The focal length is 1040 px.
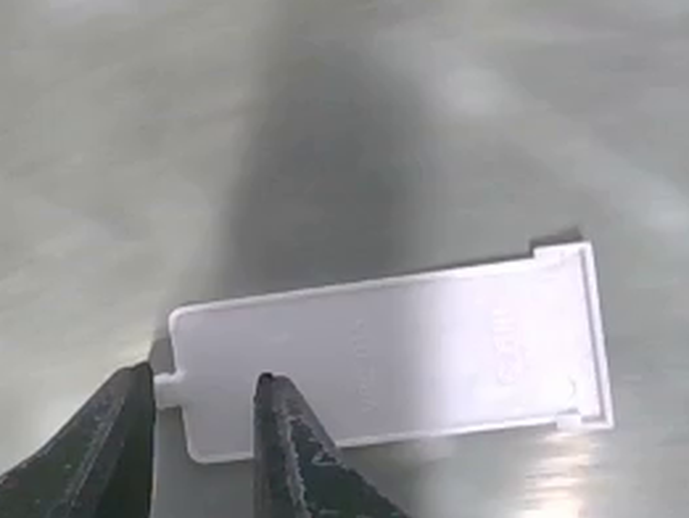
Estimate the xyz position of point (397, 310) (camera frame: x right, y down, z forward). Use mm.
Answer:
(7, 8, 152)

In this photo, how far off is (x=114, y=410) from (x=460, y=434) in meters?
0.054

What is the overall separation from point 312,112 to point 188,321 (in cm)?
3.6

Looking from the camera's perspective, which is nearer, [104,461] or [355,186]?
[104,461]

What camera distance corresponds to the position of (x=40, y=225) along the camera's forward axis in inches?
6.00

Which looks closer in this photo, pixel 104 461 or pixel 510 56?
pixel 104 461

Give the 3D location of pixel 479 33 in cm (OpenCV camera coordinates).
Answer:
(1.9, -3.2, 14.9)

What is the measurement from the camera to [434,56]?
0.149 m

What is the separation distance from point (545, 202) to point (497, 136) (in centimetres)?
1.2

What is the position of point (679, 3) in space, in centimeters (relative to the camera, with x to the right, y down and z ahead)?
(4.6, -3.5, 14.8)

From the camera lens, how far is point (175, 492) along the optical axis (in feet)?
0.508

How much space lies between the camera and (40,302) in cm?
15.3

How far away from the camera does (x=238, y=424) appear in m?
0.154

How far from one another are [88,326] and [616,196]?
0.259 ft

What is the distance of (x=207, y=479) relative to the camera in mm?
155

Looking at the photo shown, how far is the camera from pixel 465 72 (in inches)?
5.87

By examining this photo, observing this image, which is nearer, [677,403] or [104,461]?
[104,461]

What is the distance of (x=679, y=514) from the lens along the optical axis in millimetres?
153

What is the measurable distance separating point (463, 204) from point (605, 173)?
0.066ft

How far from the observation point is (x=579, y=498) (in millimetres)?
153

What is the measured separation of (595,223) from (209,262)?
56 millimetres
